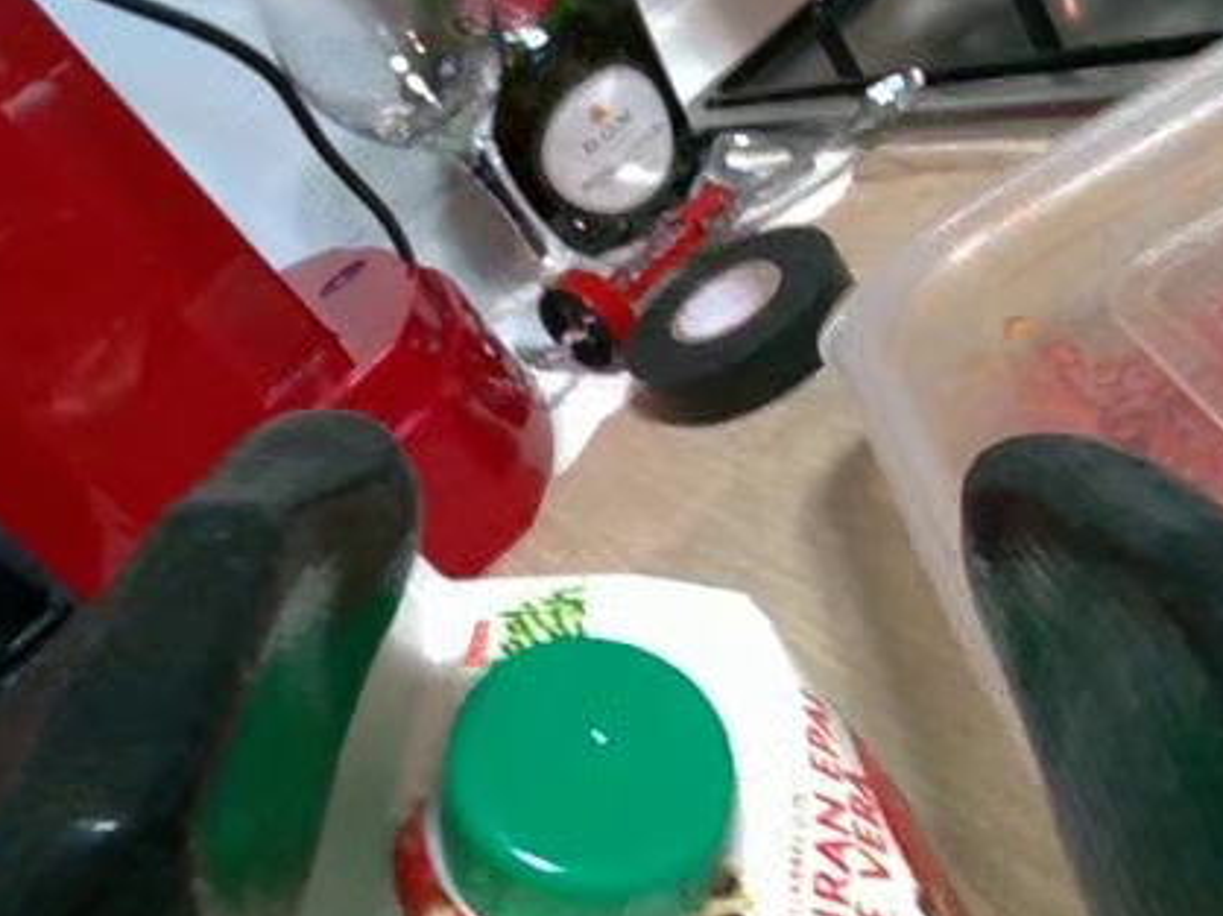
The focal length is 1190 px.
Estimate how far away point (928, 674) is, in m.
0.216
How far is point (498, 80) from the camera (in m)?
0.422
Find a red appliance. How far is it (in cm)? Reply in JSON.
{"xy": [1, 250], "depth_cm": 28.3}
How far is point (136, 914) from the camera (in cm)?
6.0
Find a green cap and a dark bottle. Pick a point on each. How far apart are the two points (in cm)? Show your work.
Green cap: pixel (592, 788), depth ≈ 10.0 cm
Dark bottle: pixel (554, 39), depth ≈ 44.7 cm
Gap across the image ≈ 16.1 cm
Depth gap = 44.7 - 10.0 = 34.7 cm
Straight-line distance = √(gap across the image² + depth gap²) = √(16.1² + 34.7²) = 38.3 cm
